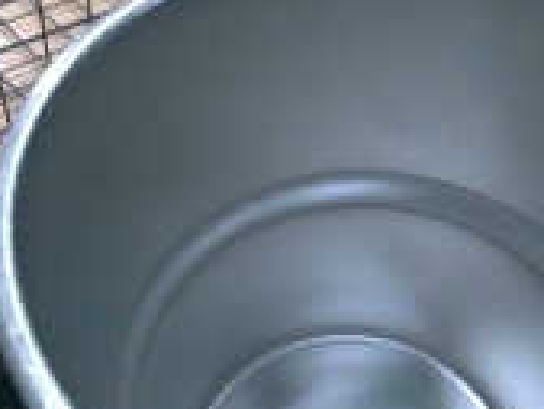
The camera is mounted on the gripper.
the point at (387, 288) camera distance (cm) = 11.3
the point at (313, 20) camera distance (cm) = 9.3
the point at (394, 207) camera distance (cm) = 10.6
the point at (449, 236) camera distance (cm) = 10.6
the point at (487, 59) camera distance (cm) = 9.5
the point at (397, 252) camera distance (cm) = 11.0
